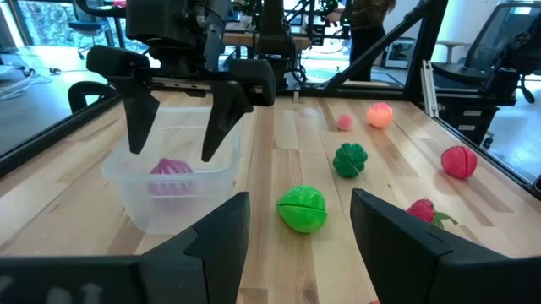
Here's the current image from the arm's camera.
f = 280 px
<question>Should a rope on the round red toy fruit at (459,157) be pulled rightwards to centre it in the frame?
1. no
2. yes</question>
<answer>1</answer>
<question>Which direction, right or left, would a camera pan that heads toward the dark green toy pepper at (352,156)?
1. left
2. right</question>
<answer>2</answer>
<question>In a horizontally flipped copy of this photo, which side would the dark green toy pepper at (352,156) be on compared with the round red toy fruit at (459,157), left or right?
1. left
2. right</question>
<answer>2</answer>
